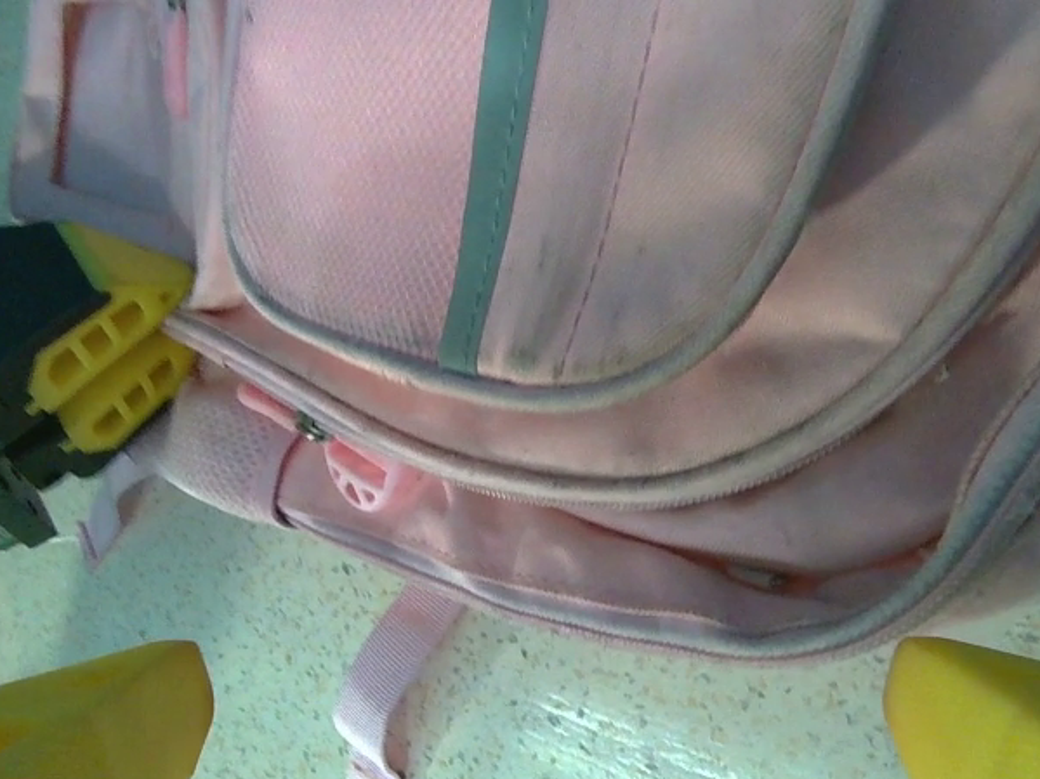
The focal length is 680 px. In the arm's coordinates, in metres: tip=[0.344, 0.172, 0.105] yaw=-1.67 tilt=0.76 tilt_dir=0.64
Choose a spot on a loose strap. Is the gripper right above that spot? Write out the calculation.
Loose strap: pixel (388, 694)
Going straight down, the gripper lands at: (745, 580)
Error right in the image ≈ -0.115 m
Error up in the image ≈ -0.045 m
Image right, in the arm's axes = (cos(yaw), sin(yaw)) = (cos(-1.67), sin(-1.67)) = (-0.099, -0.995)
Image up, in the arm's axes = (-sin(yaw), cos(yaw)) = (0.995, -0.099)
Move = error right × image right + error up × image up = -0.115 × (-0.099, -0.995) + (-0.045) × (0.995, -0.099) = (-0.033, 0.119) m
New position = tip + move = (0.344, 0.172) + (-0.033, 0.119) = (0.311, 0.291) m
Length of the move = √((-0.033)² + 0.119²) = 0.123 m
Lined up (within 0.02 m)? 0.123 ≥ 0.02, so no
